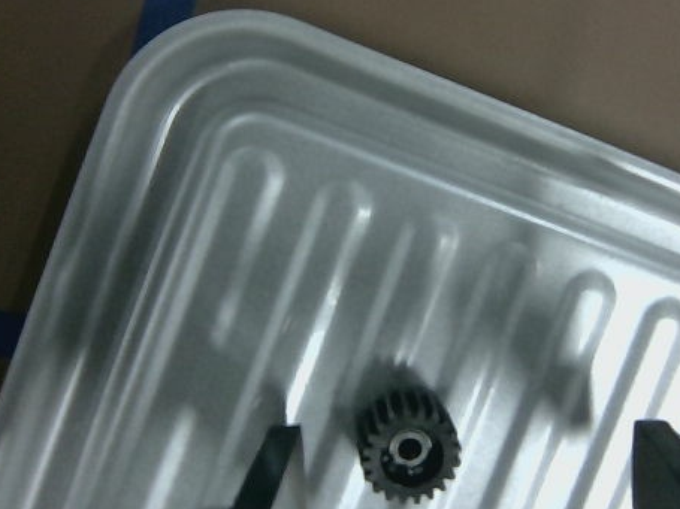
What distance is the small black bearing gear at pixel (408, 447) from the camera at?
It's 15.0 cm away.
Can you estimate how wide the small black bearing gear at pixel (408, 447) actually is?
Just about 2.1 cm.
